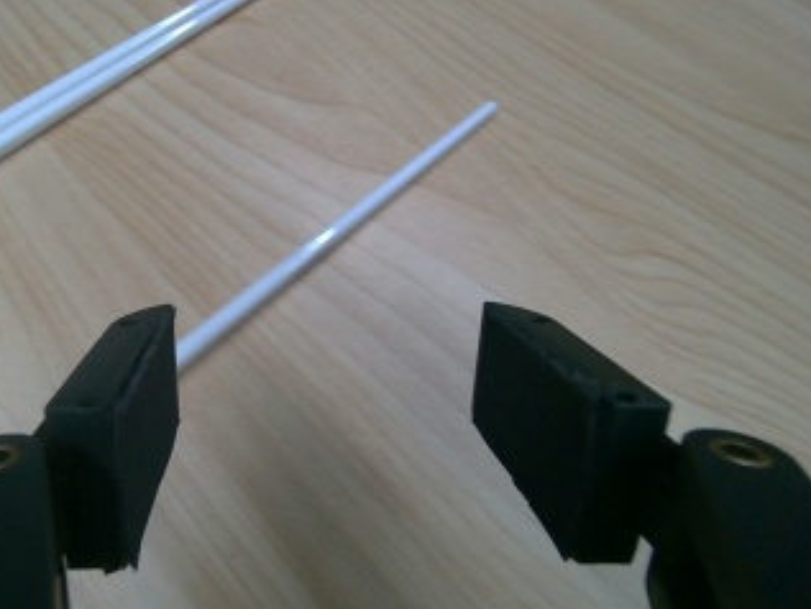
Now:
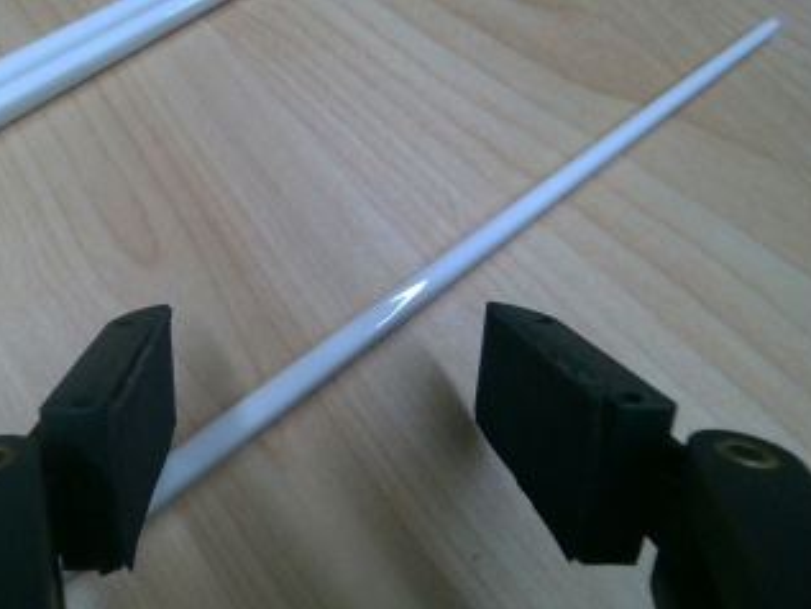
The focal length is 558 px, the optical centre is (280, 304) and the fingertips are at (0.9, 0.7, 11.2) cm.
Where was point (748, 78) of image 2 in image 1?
[476, 148]
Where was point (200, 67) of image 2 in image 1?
[37, 178]
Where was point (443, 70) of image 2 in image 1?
[232, 162]
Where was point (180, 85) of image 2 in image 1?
[20, 194]
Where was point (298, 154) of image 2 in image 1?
[110, 242]
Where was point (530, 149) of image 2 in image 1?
[298, 221]
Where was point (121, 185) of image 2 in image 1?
out of view
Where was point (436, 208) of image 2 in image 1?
[218, 277]
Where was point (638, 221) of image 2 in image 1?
[380, 273]
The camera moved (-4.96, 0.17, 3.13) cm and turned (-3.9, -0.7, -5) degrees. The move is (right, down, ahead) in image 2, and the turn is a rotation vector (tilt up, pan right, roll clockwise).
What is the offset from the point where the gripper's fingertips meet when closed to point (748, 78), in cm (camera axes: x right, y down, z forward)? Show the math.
Match in image 1: (476, 148)
Lens distortion: small
Corrected for the turn = (476, 148) rotated by (3.9, 0.7, 5) degrees = (503, 124)
Shift in x = 503 − 748 = -245 px
Pixels from centre = 503 − 280 = 223 px
Depth = (focal length × move right − pixels from centre × move ahead) ÷ shift = (558 × (-4.96) − 223 × 3.13) ÷ (-245) = (-2767.68 − 697.99) ÷ (-245) = -3465.67 ÷ (-245) = 14.1 cm
Right of the camera = (x − centre x) × depth ÷ focal length = (748 − 280) × 14.1 ÷ 558 = 11.8 cm
Down from the camera = (y − centre y) × depth ÷ focal length = (78 − 304) × 14.1 ÷ 558 = -5.7 cm
From the fingertips = (right, down, depth) − fingertips = (11.8, -5.7, 14.1) − (0.9, 0.7, 11.2) = (10.9, -6.4, 2.9) cm
Would the fingertips close on that exact spot? no
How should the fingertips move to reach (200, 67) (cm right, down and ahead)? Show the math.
Match in image 1: (37, 178)
Lens distortion: small
Corrected for the turn = (37, 178) rotated by (3.9, 0.7, 5) degrees = (54, 117)
Shift in x = 54 − 200 = -146 px
Pixels from centre = 54 − 280 = -226 px
Depth = (focal length × move right − pixels from centre × move ahead) ÷ shift = (558 × (-4.96) − (-226) × 3.13) ÷ (-146) = (-2767.68 − (-707.38)) ÷ (-146) = -2060.3 ÷ (-146) = 14.1 cm
Right of the camera = (x − centre x) × depth ÷ focal length = (200 − 280) × 14.1 ÷ 558 = -2.0 cm
Down from the camera = (y − centre y) × depth ÷ focal length = (67 − 304) × 14.1 ÷ 558 = -6.0 cm
From the fingertips = (right, down, depth) − fingertips = (-2.0, -6.0, 14.1) − (0.9, 0.7, 11.2) = (-2.9, -6.7, 2.9) cm
Would the fingertips close on that exact spot? no
